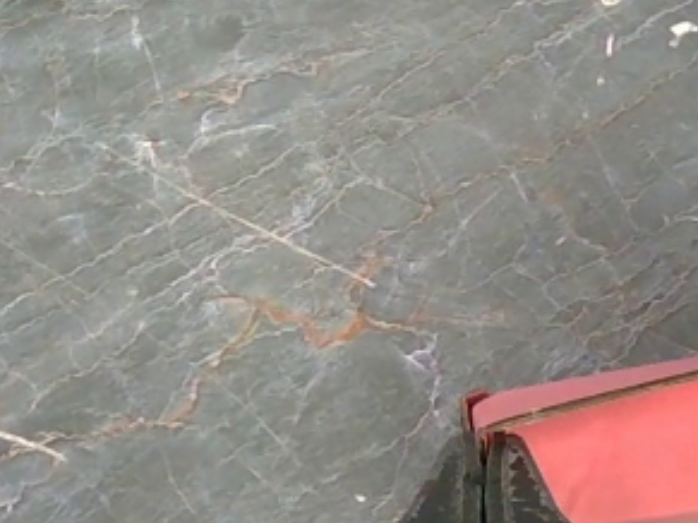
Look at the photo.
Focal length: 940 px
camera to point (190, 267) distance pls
around 26.4 centimetres
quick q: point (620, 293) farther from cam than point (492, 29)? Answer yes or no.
no
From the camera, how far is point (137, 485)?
around 23.9 centimetres
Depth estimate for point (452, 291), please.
around 25.0 centimetres
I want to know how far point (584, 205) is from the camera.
around 25.5 centimetres
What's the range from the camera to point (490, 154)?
around 26.6 centimetres
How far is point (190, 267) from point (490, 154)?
around 8.8 centimetres
